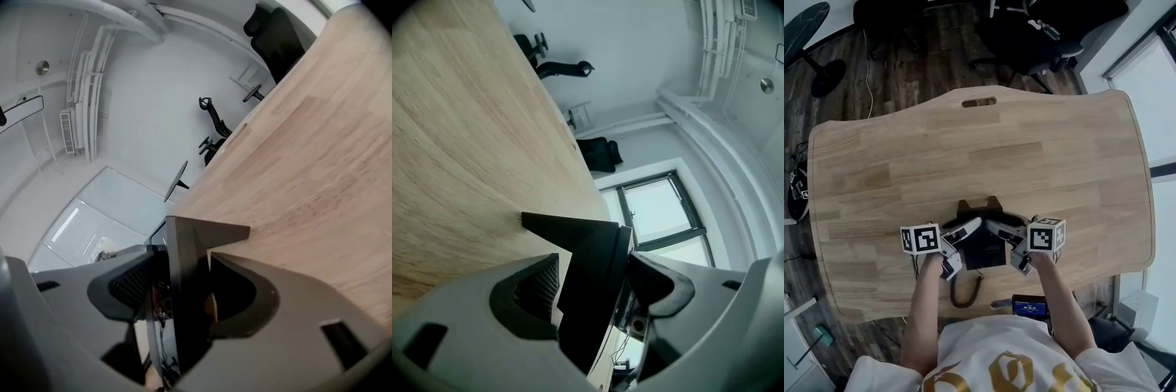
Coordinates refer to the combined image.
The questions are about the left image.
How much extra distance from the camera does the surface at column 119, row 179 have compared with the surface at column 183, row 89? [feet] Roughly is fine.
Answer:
Approximately 3 ft
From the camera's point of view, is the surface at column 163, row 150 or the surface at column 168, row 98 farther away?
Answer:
The surface at column 163, row 150
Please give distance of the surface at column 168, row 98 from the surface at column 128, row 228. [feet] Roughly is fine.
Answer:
Approximately 8 ft
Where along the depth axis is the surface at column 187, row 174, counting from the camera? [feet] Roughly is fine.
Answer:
Approximately 8 ft
